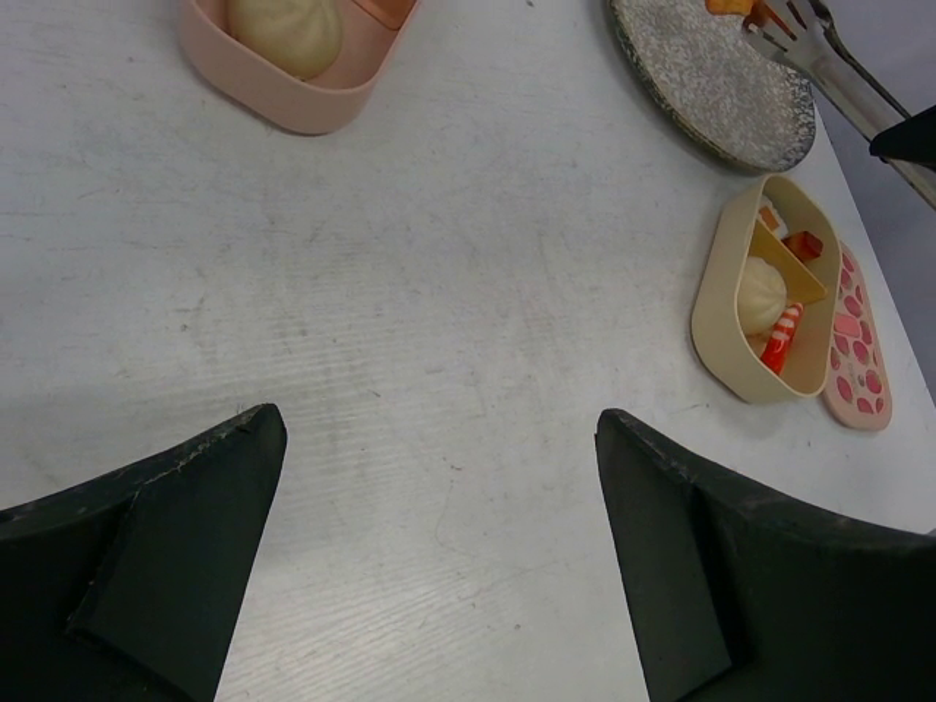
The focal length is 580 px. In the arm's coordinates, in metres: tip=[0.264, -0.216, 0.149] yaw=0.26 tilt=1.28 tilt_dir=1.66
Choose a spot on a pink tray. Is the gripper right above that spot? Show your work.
Pink tray: pixel (316, 106)
Where the gripper would land: (297, 483)
Error right in the picture ≈ -0.018 m (as if seen from straight overhead; perspective puts the point's pixel right of the landing spot)
Error up in the picture ≈ 0.180 m
Picture right, in the arm's axes = (cos(yaw), sin(yaw)) = (cos(0.26), sin(0.26)) = (0.966, 0.257)
Picture up, in the arm's axes = (-sin(yaw), cos(yaw)) = (-0.257, 0.966)
Move = error right × picture right + error up × picture up = -0.018 × (0.966, 0.257) + 0.180 × (-0.257, 0.966) = (-0.064, 0.169) m
New position = tip + move = (0.264, -0.216) + (-0.064, 0.169) = (0.200, -0.047) m
Length of the move = √((-0.064)² + 0.169²) = 0.181 m
Lined up (within 0.02 m)? 0.181 ≥ 0.02, so no
